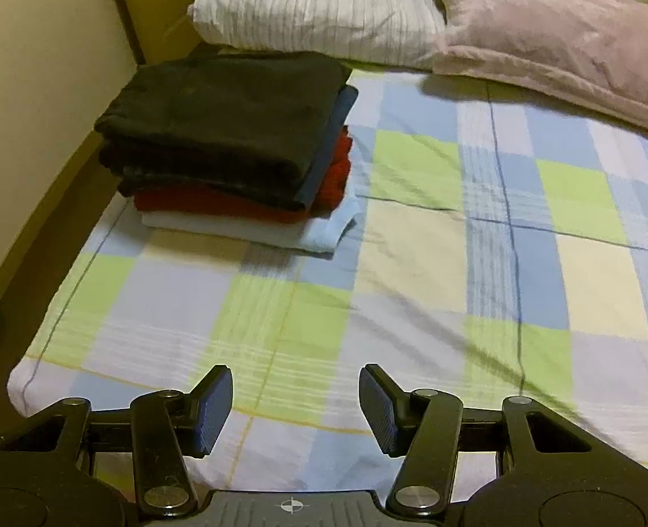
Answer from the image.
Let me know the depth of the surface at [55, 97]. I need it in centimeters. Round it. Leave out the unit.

134

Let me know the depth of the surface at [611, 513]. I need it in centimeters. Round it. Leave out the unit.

5

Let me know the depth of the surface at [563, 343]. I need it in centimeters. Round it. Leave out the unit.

48

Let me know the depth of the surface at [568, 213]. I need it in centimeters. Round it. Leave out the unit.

61

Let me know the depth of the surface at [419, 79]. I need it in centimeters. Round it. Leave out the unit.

82

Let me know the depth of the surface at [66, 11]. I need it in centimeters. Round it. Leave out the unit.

126

